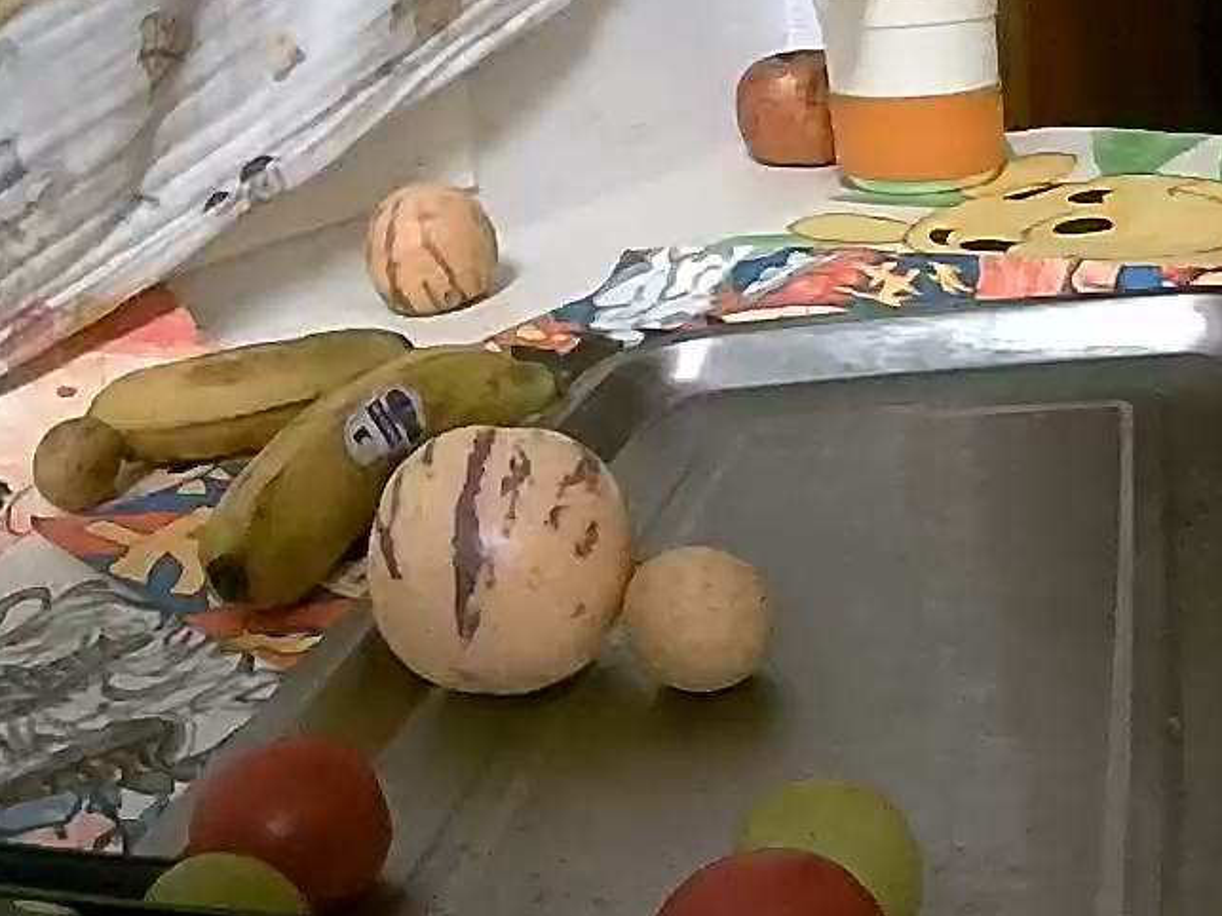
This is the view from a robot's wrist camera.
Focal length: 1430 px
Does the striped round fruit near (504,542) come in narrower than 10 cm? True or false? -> True
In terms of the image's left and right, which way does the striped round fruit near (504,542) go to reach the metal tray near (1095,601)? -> Right
